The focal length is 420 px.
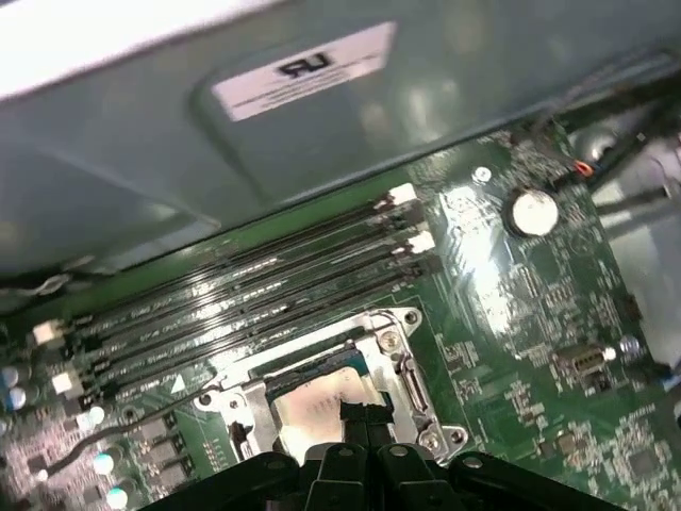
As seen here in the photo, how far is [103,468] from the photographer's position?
17.0cm

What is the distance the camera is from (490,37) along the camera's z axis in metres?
0.088

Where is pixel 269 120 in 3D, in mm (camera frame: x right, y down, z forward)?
(-14, -29, 87)

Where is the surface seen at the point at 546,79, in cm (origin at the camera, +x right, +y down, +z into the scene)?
(6.9, -6.1, 13.9)

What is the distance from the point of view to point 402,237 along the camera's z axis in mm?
177

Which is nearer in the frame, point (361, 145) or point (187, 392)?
point (361, 145)

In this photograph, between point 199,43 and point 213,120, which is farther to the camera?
point 213,120

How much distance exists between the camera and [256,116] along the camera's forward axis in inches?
3.25

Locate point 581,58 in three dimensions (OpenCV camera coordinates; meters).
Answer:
(0.076, -0.063, 0.130)

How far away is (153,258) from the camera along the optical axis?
18.0 centimetres

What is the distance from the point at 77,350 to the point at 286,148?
0.124 metres

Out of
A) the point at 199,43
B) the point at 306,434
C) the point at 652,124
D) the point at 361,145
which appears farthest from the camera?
the point at 652,124

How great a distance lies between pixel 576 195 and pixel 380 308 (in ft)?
0.336

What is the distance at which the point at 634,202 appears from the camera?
20.7cm

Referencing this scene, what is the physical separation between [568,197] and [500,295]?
54 mm

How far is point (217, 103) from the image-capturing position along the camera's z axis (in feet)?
0.234

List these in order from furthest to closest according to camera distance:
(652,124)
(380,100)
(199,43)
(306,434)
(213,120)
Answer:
(652,124), (306,434), (380,100), (213,120), (199,43)

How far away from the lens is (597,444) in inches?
7.40

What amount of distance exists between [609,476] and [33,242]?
0.241m

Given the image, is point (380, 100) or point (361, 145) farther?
point (361, 145)

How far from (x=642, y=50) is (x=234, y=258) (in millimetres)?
174

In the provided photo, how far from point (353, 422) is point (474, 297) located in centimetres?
7.9

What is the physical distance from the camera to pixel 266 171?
4.85 inches
